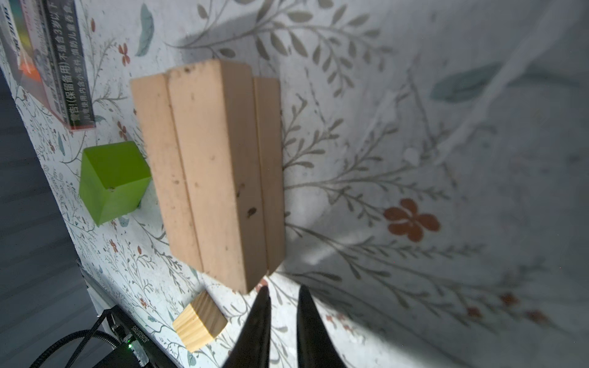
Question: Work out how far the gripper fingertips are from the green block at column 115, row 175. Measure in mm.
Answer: 127 millimetres.

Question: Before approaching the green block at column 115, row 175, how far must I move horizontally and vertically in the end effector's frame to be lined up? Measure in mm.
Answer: 108 millimetres left / 29 millimetres up.

